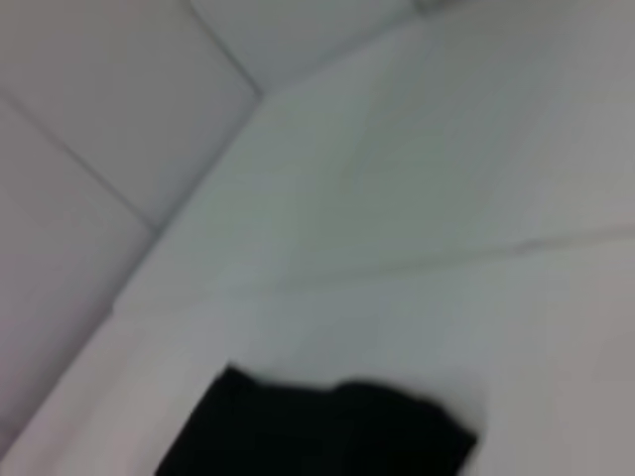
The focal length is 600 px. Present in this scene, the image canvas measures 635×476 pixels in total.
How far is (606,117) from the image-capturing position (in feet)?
1.695

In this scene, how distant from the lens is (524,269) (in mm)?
446

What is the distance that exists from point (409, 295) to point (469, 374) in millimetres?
113

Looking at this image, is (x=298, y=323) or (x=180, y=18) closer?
(x=298, y=323)

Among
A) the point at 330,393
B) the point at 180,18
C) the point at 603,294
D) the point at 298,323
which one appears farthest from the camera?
the point at 180,18

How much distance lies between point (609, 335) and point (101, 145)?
0.871m

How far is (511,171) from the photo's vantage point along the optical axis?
1.788ft

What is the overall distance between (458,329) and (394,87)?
0.507 metres

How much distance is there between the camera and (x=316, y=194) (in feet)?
2.515

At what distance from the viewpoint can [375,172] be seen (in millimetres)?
710

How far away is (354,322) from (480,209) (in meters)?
0.149

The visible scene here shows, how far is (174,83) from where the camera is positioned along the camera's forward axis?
1122 millimetres

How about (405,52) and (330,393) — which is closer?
(330,393)

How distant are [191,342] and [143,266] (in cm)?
33.5

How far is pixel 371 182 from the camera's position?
0.696 meters

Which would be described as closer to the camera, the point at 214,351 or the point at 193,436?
the point at 193,436

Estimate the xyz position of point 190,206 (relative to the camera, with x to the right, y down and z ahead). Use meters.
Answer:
(-0.232, -0.059, 1.054)

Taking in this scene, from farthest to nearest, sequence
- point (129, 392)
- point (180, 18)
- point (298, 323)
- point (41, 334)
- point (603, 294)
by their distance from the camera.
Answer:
point (180, 18) → point (41, 334) → point (129, 392) → point (298, 323) → point (603, 294)

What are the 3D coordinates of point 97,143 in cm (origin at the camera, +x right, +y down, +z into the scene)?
(-37.5, -16.1, 100.7)

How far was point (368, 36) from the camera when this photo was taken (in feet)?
3.458

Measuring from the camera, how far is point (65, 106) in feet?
3.205

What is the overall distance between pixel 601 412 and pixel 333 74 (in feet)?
2.808

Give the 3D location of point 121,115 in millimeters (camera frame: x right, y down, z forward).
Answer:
(-347, -215, 1041)
